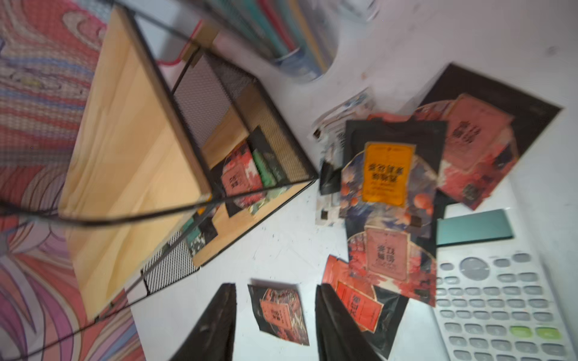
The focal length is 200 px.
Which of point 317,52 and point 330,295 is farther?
point 317,52

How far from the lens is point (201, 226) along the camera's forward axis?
35.5cm

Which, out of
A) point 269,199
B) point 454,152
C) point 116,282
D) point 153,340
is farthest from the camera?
point 153,340

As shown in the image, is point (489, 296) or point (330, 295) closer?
point (330, 295)

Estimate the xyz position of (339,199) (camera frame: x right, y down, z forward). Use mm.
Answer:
(66, 20, 225)

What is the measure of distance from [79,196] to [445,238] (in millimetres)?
379

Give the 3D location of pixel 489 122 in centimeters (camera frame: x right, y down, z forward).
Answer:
(16.7, -4.3, 16.1)

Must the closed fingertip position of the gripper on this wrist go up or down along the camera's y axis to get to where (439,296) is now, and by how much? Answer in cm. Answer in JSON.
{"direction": "down", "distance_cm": 5.1}

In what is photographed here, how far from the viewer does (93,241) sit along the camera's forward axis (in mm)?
218

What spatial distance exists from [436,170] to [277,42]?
0.161 metres

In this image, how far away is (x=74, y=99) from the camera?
1.738 ft

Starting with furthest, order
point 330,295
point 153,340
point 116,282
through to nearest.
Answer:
point 153,340
point 116,282
point 330,295

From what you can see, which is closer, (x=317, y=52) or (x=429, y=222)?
(x=429, y=222)

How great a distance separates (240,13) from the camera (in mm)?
128

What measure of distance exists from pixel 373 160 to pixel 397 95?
0.236ft

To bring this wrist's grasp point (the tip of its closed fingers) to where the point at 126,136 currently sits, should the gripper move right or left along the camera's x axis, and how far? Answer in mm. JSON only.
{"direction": "left", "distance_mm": 117}

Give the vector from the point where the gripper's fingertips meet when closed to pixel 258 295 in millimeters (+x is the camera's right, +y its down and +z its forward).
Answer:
(-34, 117, 220)

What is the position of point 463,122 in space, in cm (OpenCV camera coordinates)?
(15.2, -4.5, 16.8)

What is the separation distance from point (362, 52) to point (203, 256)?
14.68 inches

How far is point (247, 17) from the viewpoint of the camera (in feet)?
0.435

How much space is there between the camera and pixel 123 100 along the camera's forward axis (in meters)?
0.151

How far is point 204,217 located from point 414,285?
293mm

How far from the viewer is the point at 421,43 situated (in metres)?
0.188

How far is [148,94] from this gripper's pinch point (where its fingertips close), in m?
0.139

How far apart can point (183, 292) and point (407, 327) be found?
1.372 ft

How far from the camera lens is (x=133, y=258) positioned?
172mm

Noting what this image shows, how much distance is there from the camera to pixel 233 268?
0.349 meters
